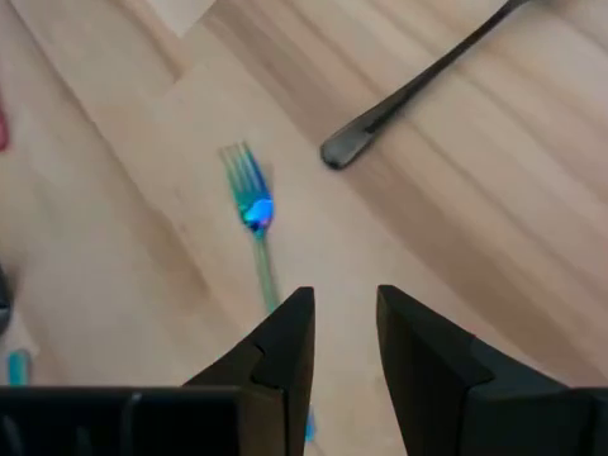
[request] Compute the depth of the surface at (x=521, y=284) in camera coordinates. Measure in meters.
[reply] It's 0.207 m away.
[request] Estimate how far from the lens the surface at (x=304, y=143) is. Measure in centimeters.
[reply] Looks like 26.0 cm.
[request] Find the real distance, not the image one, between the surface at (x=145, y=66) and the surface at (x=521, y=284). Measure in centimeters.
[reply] roughly 29.7 cm
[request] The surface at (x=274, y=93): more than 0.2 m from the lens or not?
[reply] yep
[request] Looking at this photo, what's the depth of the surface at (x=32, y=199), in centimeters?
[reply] Its depth is about 33.2 cm.
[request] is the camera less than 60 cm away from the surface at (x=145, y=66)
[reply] yep
